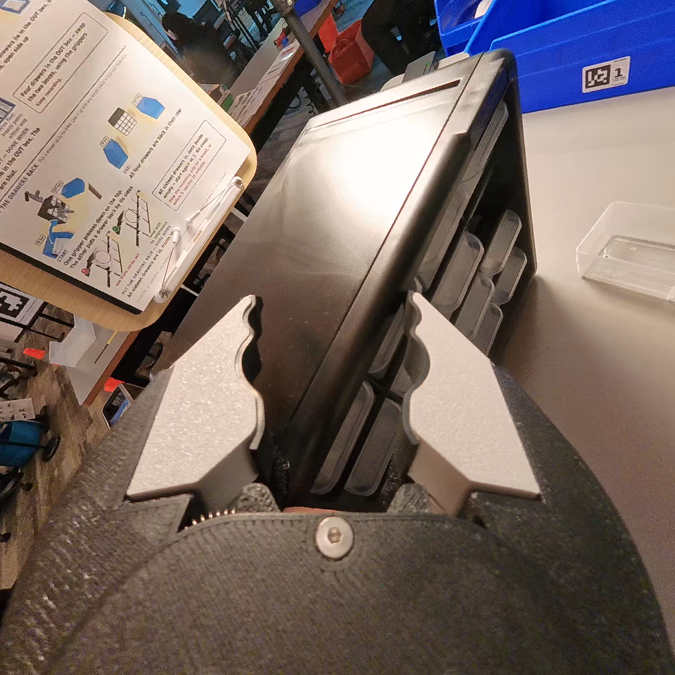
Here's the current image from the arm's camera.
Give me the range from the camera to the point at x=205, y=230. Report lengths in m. 0.434 meters
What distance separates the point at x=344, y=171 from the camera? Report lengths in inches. 7.6 inches
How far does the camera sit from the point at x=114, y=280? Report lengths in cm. 39.2 centimeters
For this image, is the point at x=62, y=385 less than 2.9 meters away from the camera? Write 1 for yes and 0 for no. 0
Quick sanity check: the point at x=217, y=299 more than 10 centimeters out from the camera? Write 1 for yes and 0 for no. 1
